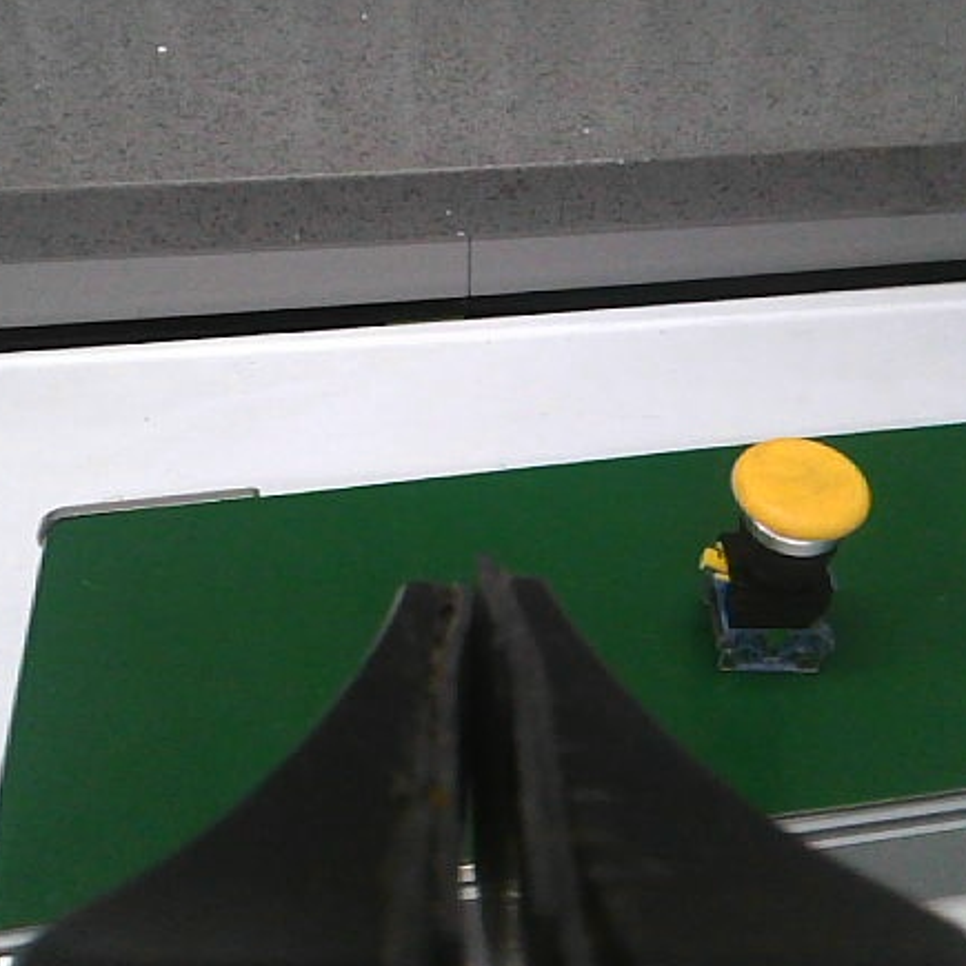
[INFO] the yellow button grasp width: 3.8 cm
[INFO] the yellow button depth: 31.5 cm
